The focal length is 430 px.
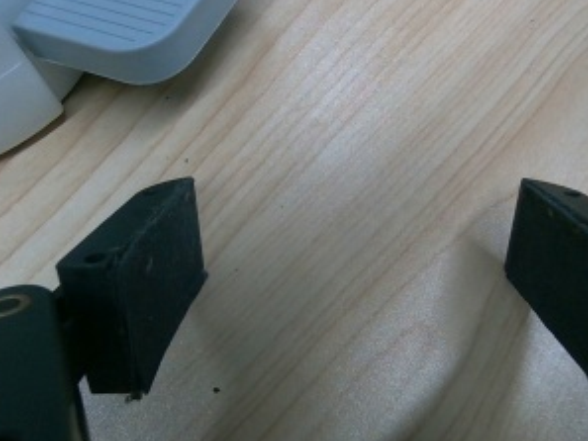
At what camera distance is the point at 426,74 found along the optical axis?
125mm

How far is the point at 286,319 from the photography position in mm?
98

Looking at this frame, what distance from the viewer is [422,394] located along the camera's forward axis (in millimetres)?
89

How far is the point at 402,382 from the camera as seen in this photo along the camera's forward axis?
9.0 centimetres

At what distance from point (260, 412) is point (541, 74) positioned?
0.401ft

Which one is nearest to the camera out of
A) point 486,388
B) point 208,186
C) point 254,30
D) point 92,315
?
point 92,315

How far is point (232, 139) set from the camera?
11.9 cm

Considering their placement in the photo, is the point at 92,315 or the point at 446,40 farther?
the point at 446,40

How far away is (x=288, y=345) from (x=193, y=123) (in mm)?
66

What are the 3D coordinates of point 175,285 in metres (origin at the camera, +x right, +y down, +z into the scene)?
(-0.023, 0.013, 0.084)

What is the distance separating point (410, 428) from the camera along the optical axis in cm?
8.7

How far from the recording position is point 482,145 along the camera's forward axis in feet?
0.374

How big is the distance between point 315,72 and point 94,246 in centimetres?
8.5

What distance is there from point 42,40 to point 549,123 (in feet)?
0.428

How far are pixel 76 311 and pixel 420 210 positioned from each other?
0.078 metres

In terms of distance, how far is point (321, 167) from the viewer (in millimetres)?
114

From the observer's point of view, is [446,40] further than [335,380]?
Yes

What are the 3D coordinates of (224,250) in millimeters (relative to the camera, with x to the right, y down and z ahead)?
(-16, 7, 106)

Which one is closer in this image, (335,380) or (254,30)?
(335,380)

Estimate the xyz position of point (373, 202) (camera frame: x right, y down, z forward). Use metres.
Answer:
(0.020, -0.005, 0.109)

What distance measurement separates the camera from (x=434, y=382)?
0.295 feet

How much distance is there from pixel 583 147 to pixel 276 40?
0.311 feet

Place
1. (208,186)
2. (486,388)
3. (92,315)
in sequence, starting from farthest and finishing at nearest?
(208,186) > (486,388) > (92,315)
